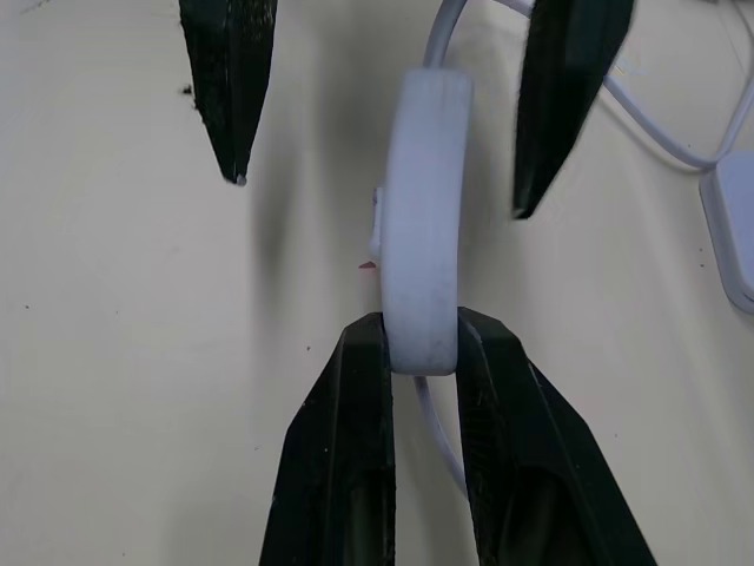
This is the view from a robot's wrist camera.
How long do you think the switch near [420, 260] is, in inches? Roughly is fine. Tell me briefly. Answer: From one end to the other, the switch near [420, 260] is roughly 2 in.
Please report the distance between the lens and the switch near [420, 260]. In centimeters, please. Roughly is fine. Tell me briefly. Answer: From where the picture was taken, the switch near [420, 260] is about 8 cm away.
